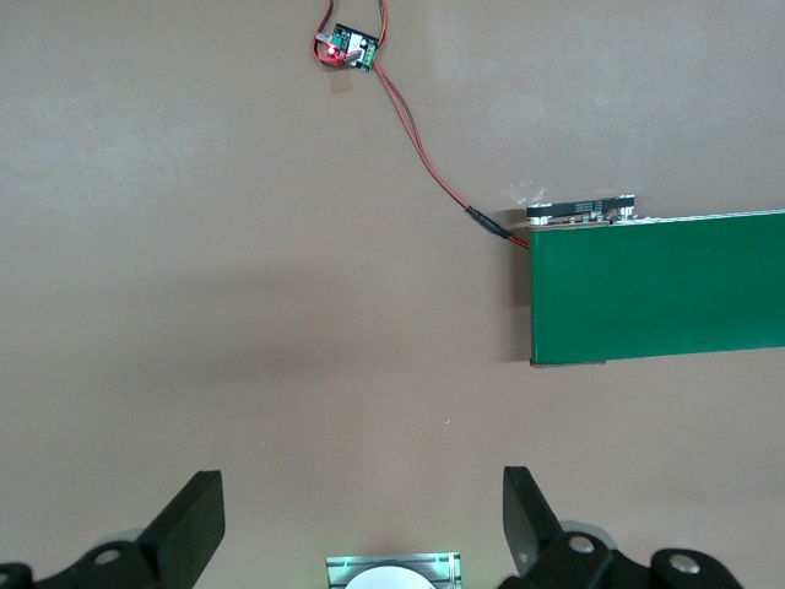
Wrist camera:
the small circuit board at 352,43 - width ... 4.8 cm.
